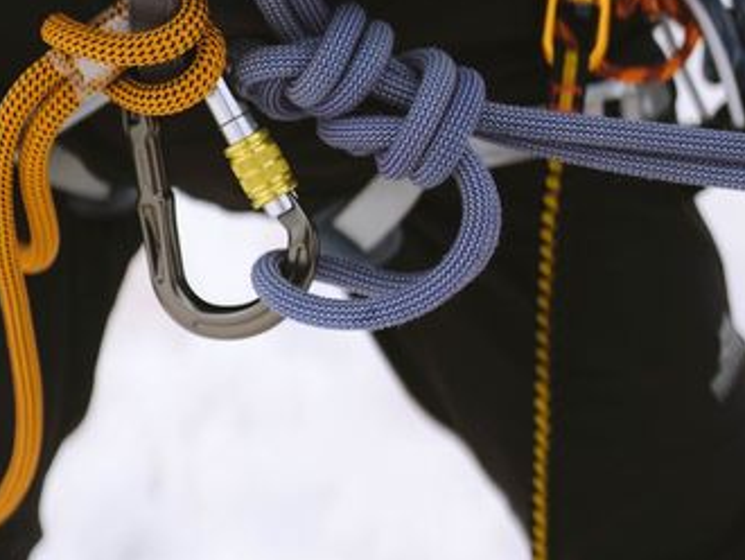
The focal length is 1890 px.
[request] camera to the locking carabiner @ [260, 195] distance pls
Give it in inches. Tell me briefly.
[reply] Its depth is about 26.9 inches.
[request] dist the spot at pixel [725, 432] to the locking carabiner @ [260, 195]? Give it in inches. Tell me briefly.
[reply] Estimated: 10.2 inches.
[request] Which one's nearer, the spot at pixel [710, 500] or the spot at pixel [188, 71]? Tell me briefly.
[reply] The spot at pixel [188, 71] is closer to the camera.
